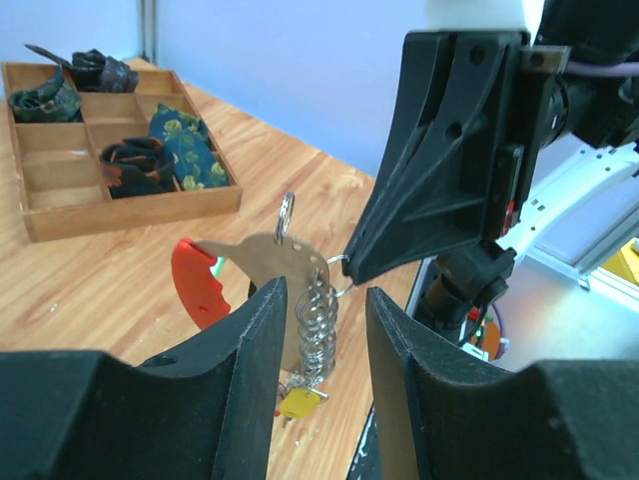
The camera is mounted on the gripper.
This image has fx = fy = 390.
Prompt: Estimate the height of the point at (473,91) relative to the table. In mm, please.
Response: 357

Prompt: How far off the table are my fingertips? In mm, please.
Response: 294

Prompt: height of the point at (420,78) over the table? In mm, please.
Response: 349

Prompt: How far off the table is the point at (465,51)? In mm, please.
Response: 368

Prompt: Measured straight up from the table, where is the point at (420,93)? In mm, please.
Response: 344

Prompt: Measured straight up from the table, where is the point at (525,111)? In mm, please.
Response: 354

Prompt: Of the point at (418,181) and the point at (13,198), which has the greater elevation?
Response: point at (418,181)

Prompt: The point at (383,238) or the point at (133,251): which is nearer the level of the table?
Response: point at (133,251)

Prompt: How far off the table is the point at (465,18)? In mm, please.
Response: 376

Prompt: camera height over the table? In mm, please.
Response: 408

